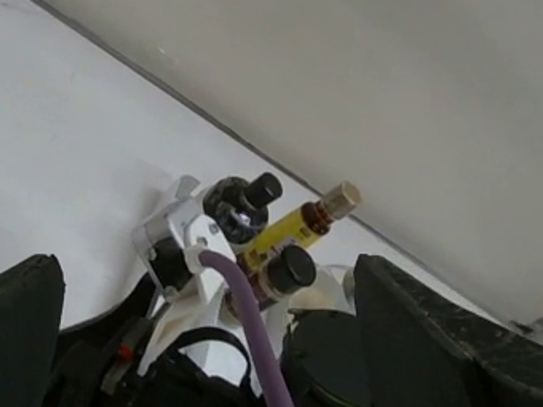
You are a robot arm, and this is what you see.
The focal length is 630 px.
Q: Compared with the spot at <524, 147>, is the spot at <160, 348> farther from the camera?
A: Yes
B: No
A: B
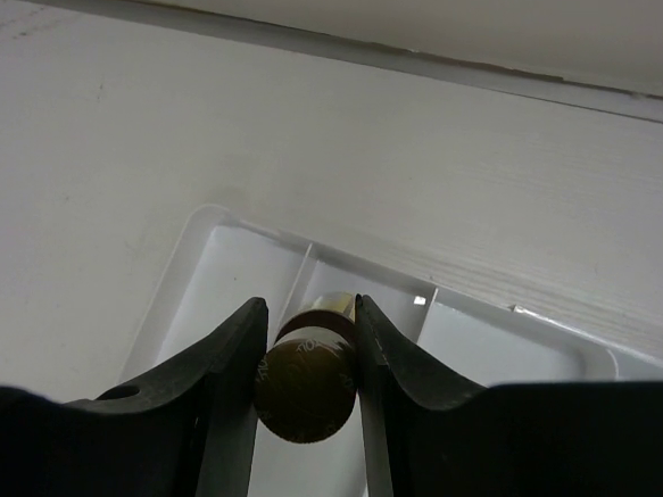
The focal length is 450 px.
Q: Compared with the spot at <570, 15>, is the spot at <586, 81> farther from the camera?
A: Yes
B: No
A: A
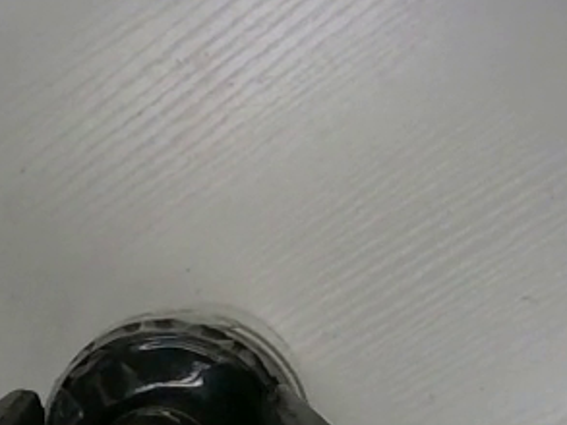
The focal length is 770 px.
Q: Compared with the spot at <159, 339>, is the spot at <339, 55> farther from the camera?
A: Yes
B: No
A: A
